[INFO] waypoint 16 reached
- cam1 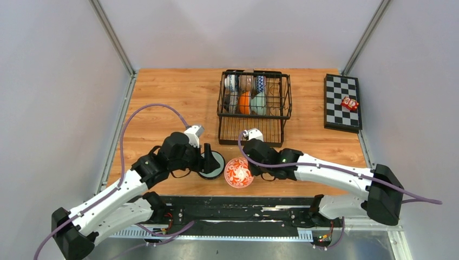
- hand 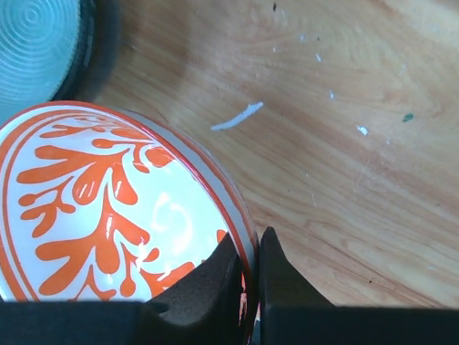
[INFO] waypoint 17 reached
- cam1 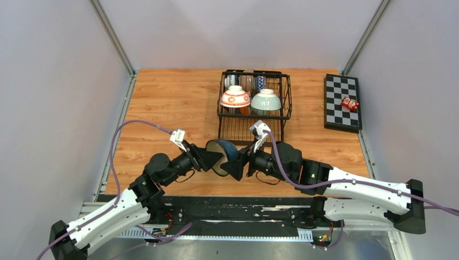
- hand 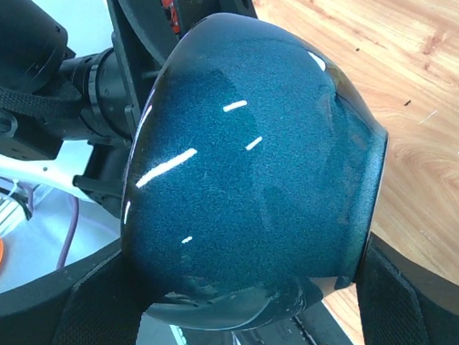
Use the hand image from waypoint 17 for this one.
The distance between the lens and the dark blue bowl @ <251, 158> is 10.5 cm.
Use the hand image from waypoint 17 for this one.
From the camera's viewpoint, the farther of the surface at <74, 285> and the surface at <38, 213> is the surface at <38, 213>.
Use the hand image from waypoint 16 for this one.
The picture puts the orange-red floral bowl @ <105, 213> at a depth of 18.1 cm.
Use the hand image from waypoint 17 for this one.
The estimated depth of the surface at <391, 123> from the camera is 41.9 cm.
